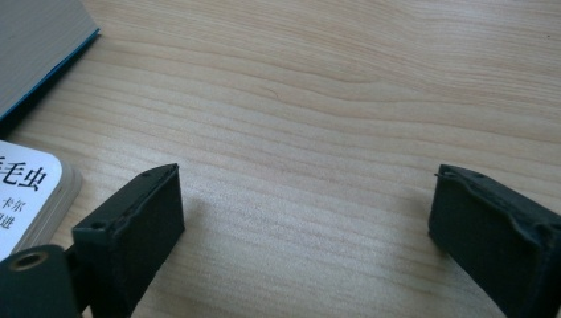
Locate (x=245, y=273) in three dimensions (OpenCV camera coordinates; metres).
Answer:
(-0.011, 0.037, 0.092)

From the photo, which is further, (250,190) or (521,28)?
(521,28)

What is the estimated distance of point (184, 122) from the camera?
11.8 centimetres

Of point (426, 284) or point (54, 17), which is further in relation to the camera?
point (54, 17)

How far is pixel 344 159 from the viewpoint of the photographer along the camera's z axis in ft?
0.359

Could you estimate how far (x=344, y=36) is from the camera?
0.453 feet

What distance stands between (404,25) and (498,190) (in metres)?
0.104

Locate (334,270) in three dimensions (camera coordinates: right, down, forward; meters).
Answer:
(0.017, 0.036, 0.092)

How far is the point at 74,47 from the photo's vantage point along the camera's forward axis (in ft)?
0.421

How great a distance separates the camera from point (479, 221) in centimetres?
6.7

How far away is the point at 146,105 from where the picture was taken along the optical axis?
0.122m

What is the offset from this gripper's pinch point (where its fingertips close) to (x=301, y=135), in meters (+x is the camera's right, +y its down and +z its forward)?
(-0.001, -0.016, 0.002)

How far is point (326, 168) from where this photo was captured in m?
0.108

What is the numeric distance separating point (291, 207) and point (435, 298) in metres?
0.053

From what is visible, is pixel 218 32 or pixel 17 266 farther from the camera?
pixel 218 32

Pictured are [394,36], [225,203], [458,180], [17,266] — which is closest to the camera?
[17,266]

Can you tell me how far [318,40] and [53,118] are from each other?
0.397 ft

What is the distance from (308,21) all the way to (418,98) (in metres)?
0.065

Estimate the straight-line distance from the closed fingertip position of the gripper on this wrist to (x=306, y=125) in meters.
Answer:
0.021

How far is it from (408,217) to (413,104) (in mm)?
50

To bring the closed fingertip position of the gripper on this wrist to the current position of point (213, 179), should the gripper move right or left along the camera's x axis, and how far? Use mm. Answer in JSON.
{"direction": "left", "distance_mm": 33}

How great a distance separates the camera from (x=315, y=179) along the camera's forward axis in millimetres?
106

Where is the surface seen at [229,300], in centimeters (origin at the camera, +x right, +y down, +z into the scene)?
(-1.6, 4.4, 8.9)

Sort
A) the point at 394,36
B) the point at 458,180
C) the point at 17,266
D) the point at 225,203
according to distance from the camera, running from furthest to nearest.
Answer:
the point at 394,36 > the point at 225,203 > the point at 458,180 > the point at 17,266

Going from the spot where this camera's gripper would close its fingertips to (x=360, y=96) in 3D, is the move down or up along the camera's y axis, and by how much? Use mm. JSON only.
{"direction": "up", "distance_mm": 33}

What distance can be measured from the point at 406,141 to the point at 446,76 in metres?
0.041

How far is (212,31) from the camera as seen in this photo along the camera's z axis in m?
0.141
